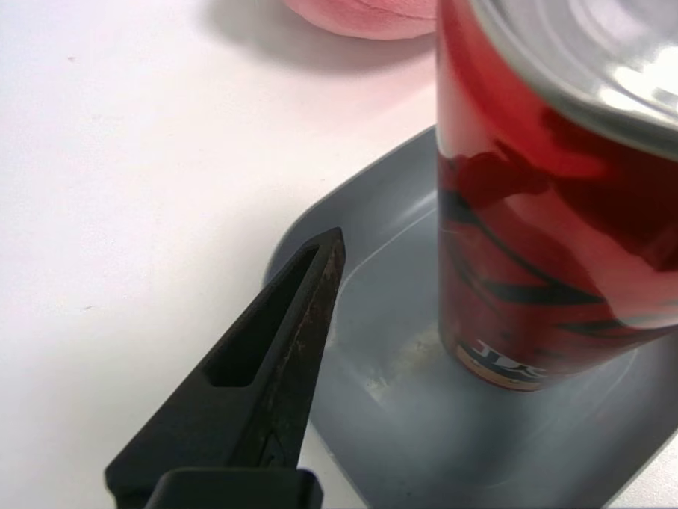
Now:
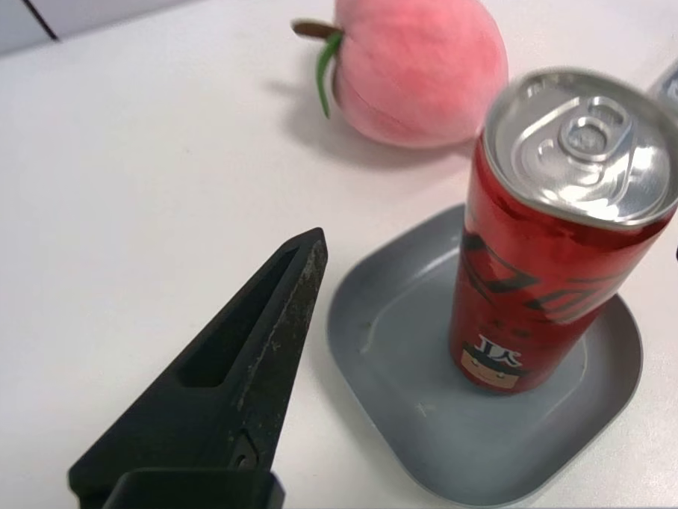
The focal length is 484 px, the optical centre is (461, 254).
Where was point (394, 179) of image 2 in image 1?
[361, 86]
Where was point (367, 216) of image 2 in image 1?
[325, 141]
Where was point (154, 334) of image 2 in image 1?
[41, 322]
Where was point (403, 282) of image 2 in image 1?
[379, 231]
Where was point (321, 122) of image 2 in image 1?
[253, 10]
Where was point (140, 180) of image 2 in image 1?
[9, 105]
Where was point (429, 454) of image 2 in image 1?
[422, 475]
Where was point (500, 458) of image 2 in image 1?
[519, 476]
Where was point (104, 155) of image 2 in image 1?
out of view
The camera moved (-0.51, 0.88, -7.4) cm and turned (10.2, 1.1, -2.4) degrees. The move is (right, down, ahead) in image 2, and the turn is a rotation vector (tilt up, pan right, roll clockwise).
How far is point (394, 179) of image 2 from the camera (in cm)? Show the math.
Same point in image 1: (361, 86)
Lens distortion: small
With the camera's turn undone = (361, 86) rotated by (-10.2, -1.1, 2.4) degrees = (361, 173)
Disparity in x = 361 - 394 = -33 px
Pixels from centre = 361 - 461 = -100 px
Depth = (focal length * move right - pixels from centre * move ahead) / disparity = (484 * (-0.51) - (-100) * (-7.4)) / (-33) = (-246.84 - 740) / (-33) = -986.84 / (-33) = 29.9 cm
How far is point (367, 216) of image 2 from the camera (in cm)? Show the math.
Same point in image 1: (325, 141)
Lens distortion: small
With the camera's turn undone = (325, 141) rotated by (-10.2, -1.1, 2.4) degrees = (322, 223)
Disparity in x = 322 - 367 = -45 px
Pixels from centre = 322 - 461 = -139 px
Depth = (focal length * move right - pixels from centre * move ahead) / disparity = (484 * (-0.51) - (-139) * (-7.4)) / (-45) = (-246.84 - 1028.6) / (-45) = -1275.44 / (-45) = 28.3 cm
